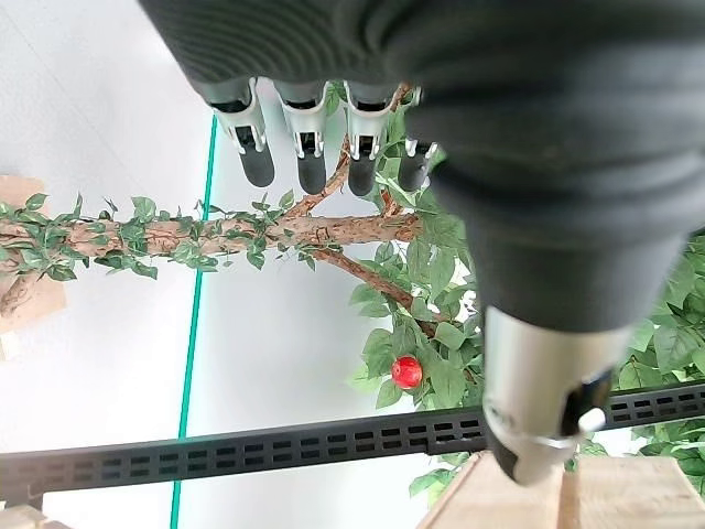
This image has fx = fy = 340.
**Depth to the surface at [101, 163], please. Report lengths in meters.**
0.687 m or so.

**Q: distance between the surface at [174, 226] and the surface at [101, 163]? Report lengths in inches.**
Looks like 15.9 in.

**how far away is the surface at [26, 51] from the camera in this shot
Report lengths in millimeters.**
Looks like 543 mm.

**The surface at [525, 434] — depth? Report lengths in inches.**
It's 2.9 in away.

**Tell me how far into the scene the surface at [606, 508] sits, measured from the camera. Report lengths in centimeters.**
10.9 cm from the camera.

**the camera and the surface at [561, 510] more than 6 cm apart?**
yes

